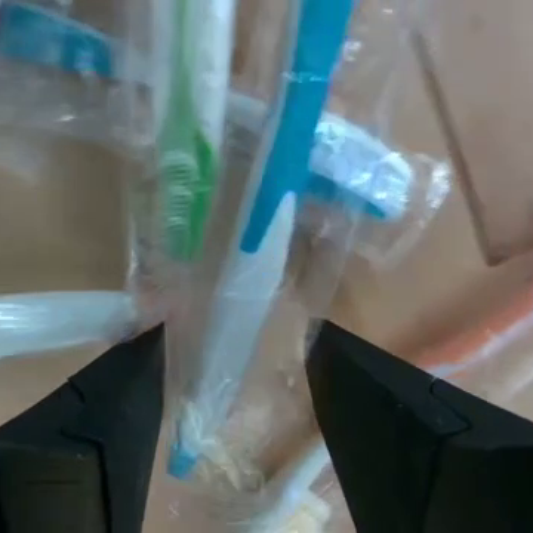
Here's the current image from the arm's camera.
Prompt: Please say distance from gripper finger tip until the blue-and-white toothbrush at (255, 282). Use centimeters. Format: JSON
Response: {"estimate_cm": 2.2}

